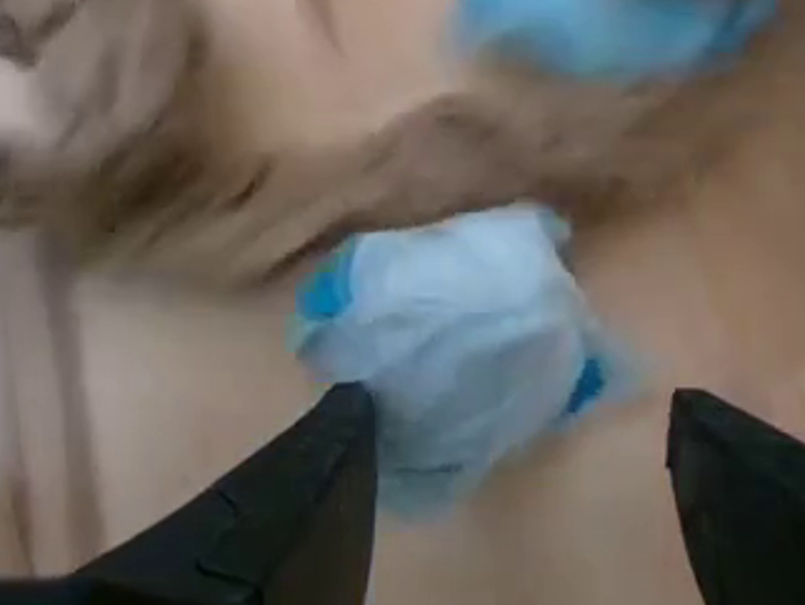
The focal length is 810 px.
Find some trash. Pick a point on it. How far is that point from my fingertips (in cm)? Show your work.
Where the fingertips would meet: pixel (536, 431), depth: about 11.0 cm
Trash: pixel (441, 318), depth: about 11.9 cm
Ahead = object depth - fingertip depth = 11.9 - 11.0 = 0.9 cm
Right of the fingertips: about -1.3 cm
Down from the fingertips: about -1.5 cm
Distance = sqrt(ahead^2 + right^2 + down^2) = sqrt(0.9^2 + (-1.3)^2 + (-1.5)^2) = 2.2 cm
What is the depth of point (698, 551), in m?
0.096
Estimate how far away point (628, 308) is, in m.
0.139
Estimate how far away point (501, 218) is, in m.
0.132
